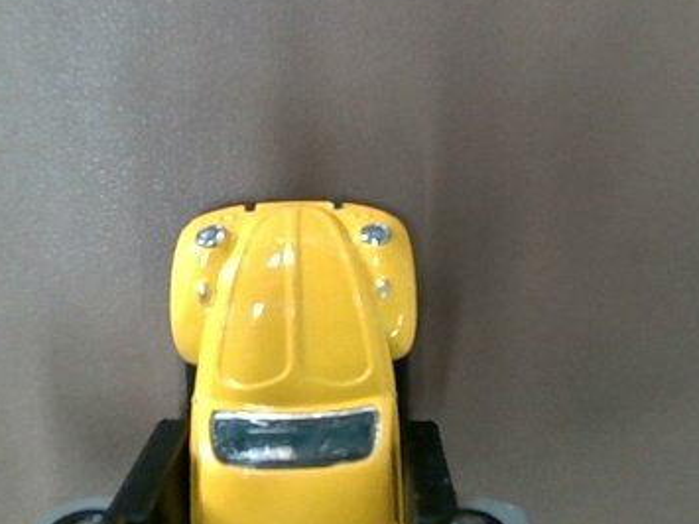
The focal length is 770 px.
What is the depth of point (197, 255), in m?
0.144
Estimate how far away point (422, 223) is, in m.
0.164
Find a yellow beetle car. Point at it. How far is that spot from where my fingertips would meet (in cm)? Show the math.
Where the fingertips would meet: at (294, 460), depth: about 16.4 cm
Yellow beetle car: at (290, 292), depth: about 13.9 cm
Forward = object depth - fingertip depth = 13.9 - 16.4 = -2.5 cm
Right of the fingertips: about 0.1 cm
Down from the fingertips: about -4.0 cm
Distance = sqrt(forward^2 + right^2 + down^2) = sqrt((-2.5)^2 + 0.1^2 + (-4.0)^2) = 4.7 cm
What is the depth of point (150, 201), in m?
0.160
